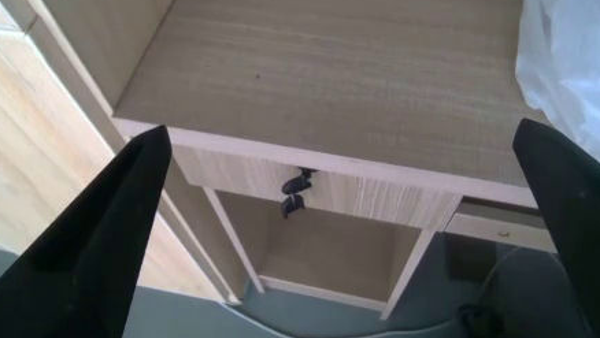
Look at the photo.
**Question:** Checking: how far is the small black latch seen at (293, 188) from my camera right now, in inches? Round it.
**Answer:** Around 16 inches.

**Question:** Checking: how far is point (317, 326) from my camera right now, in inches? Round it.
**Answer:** Around 37 inches.

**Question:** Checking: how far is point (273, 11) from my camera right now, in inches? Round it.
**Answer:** Around 17 inches.

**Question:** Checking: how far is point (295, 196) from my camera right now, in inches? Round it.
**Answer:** Around 16 inches.

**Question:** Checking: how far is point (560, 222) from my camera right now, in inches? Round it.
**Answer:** Around 4 inches.

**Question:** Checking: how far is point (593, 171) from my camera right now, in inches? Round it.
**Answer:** Around 4 inches.

